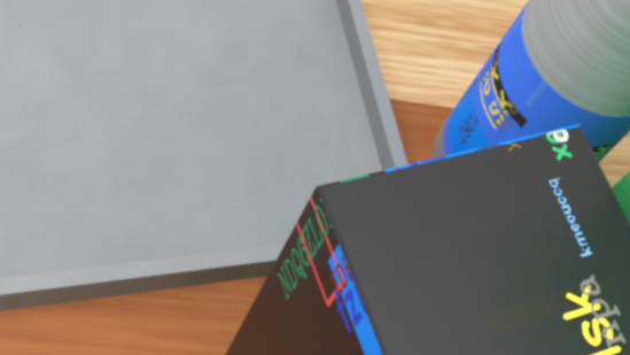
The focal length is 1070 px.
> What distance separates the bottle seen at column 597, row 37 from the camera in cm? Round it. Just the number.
38
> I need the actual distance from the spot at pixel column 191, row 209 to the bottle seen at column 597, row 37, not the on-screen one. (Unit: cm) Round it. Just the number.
18
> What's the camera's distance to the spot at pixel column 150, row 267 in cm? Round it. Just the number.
42
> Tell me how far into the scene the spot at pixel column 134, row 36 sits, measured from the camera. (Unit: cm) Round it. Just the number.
48
